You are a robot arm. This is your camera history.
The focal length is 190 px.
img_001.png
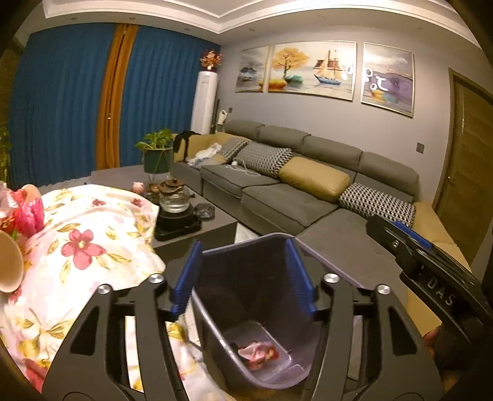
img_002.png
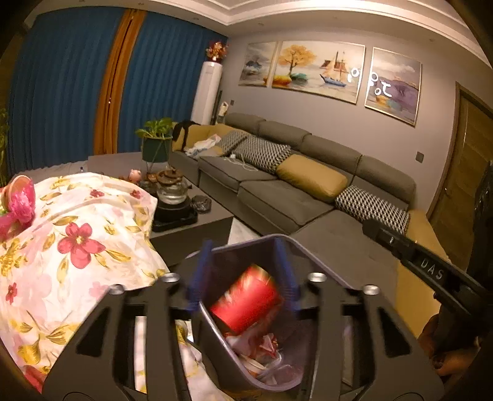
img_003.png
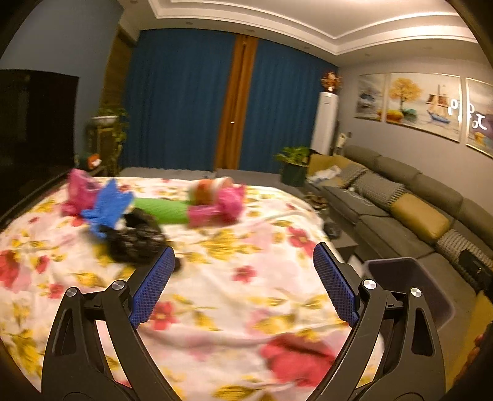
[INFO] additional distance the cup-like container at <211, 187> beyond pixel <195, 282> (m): 0.14
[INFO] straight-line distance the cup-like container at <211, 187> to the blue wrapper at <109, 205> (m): 0.21
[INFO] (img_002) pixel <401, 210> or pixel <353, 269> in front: pixel <353, 269>
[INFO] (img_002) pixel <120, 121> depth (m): 2.18
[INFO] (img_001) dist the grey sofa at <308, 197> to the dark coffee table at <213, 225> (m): 0.94
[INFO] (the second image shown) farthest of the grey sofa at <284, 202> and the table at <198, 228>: grey sofa
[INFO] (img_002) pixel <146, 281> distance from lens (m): 0.19
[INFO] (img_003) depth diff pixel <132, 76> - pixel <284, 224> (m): 1.82
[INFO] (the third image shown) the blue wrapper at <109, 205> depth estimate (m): 0.29
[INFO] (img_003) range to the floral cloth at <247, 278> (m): 0.21
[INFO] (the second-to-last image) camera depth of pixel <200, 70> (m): 2.69
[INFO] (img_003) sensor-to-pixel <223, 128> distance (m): 2.87
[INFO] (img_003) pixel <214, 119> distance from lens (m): 2.79
